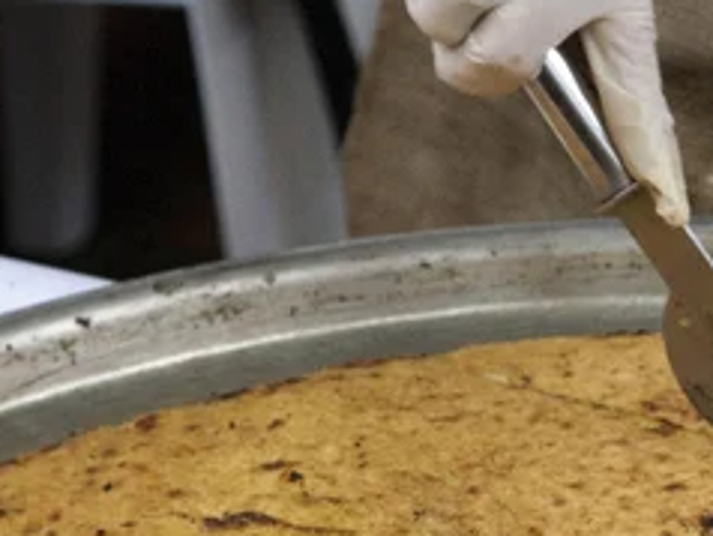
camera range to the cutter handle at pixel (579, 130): 1.24 metres
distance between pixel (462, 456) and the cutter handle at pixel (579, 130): 0.14 metres
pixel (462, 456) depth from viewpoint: 1.27 metres
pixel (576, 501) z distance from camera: 1.24 metres
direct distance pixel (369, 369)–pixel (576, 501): 0.12 metres
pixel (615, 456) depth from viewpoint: 1.27 metres
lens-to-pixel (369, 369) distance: 1.31 metres
